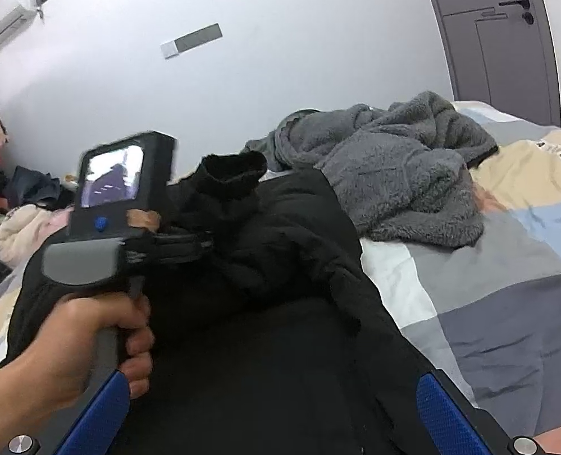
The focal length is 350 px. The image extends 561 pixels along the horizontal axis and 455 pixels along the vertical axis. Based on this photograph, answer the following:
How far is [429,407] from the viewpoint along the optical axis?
93 mm

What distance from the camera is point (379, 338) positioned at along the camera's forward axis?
0.238m

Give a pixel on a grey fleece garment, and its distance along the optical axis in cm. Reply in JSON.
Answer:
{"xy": [396, 167], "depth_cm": 43.2}

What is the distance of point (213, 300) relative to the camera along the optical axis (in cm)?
30.4

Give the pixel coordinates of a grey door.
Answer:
(497, 10)

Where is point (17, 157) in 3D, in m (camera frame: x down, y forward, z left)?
(-0.523, 1.745, 1.701)

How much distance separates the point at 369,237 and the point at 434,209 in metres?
0.095

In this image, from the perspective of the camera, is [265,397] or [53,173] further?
[53,173]

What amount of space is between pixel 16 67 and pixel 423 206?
2.355 m

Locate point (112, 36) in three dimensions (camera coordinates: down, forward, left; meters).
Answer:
(-1.101, 1.544, 0.912)

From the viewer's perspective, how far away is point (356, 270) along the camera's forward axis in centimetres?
30.8

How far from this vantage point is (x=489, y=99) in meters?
1.431

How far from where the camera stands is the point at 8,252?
4.806 feet

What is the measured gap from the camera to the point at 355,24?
1606 mm

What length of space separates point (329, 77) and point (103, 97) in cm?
126.6

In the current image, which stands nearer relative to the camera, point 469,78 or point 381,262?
point 381,262

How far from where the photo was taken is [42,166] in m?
1.800

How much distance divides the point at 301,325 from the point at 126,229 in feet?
0.551

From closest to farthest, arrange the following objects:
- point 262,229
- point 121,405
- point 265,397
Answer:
1. point 121,405
2. point 265,397
3. point 262,229
